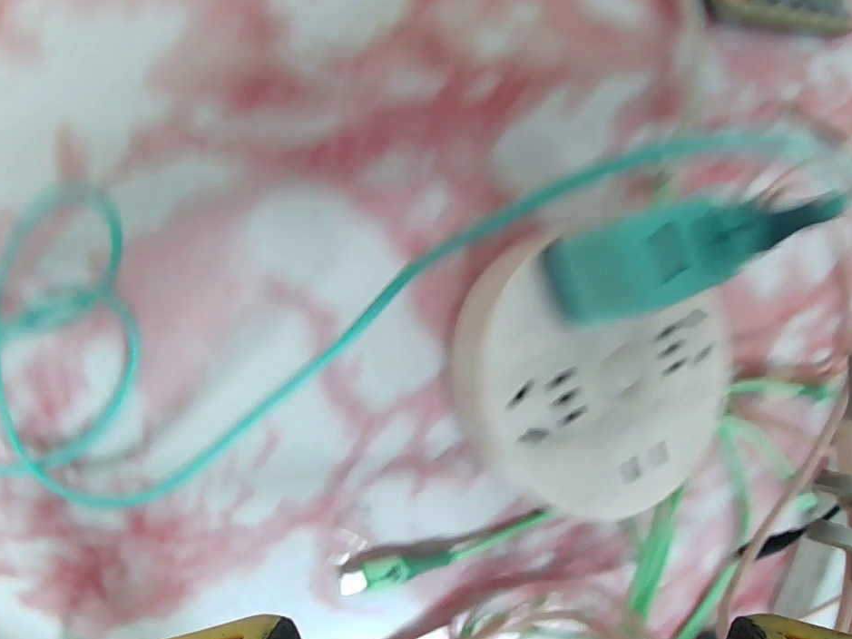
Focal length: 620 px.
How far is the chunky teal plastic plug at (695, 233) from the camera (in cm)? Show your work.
Actual size ≈ 2.3 cm
Opposite edges: (684, 200), (713, 285)
Size in pixels = √((713 - 684)² + (285 - 200)²) = 90 px
Distance from the camera = focal length · actual size / size in pixels = 620 · 2.3 / 90 = 15.8 cm
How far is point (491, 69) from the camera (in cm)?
20.6
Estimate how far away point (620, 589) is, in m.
0.240
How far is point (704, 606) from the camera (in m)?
0.262
